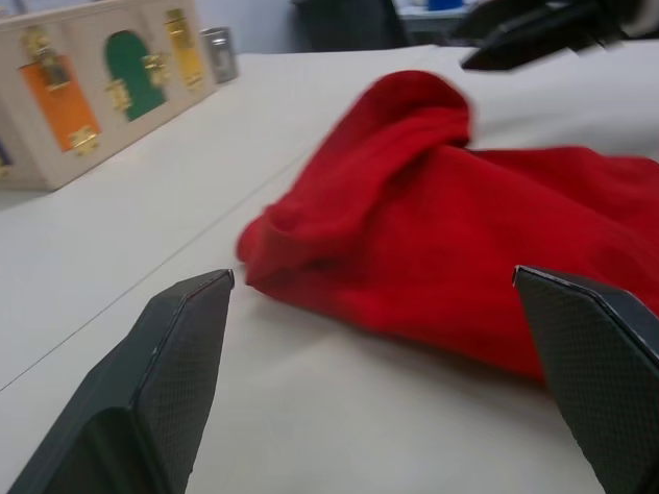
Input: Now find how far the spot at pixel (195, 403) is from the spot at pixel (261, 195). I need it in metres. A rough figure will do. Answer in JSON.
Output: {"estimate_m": 0.25}
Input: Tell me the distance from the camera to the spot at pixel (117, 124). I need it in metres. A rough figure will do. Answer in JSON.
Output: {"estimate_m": 0.41}
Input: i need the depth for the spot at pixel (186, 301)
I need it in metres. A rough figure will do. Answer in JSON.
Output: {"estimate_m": 0.07}
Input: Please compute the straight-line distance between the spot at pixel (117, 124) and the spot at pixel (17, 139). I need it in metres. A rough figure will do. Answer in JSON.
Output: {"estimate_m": 0.09}
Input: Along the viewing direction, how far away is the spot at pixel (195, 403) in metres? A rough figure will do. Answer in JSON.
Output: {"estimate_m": 0.07}
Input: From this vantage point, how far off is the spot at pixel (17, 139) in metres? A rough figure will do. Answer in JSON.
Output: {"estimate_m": 0.34}
